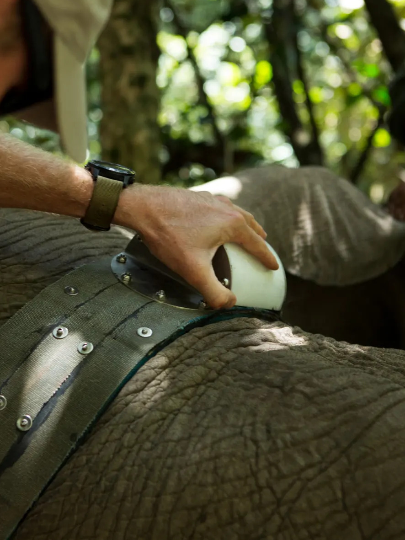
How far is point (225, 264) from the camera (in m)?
2.004
